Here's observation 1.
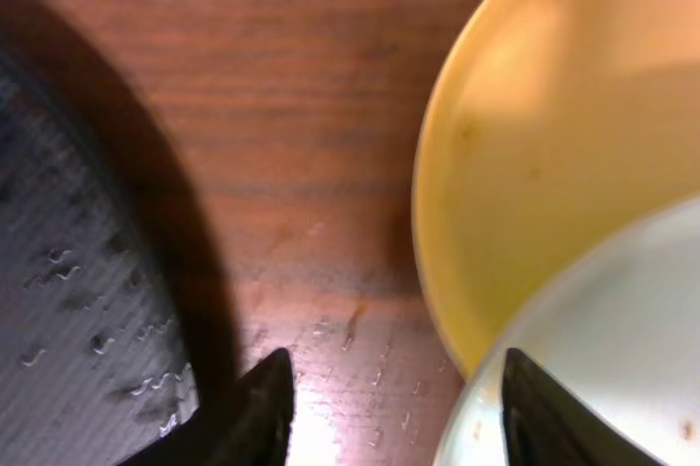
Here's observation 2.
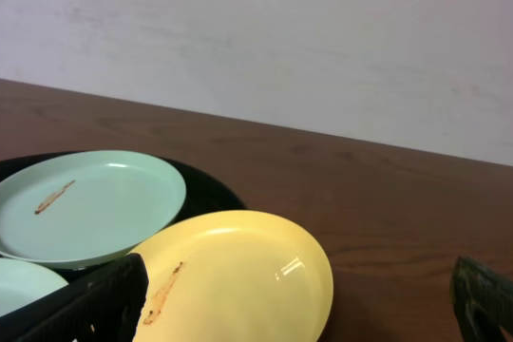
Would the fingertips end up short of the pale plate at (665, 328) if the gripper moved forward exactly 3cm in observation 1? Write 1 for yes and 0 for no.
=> 1
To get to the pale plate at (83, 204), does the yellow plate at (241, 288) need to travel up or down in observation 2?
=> up
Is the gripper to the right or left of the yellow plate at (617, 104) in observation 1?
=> left
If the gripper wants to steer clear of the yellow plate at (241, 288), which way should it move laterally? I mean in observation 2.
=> right
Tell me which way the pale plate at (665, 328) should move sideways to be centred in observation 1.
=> left
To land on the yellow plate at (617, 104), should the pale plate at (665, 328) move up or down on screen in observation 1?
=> up
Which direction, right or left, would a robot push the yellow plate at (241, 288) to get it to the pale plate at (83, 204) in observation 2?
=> left
